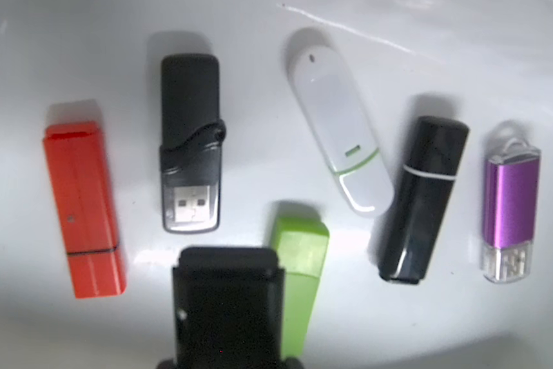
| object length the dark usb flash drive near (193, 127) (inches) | 2 |
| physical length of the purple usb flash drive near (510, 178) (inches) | 2 |
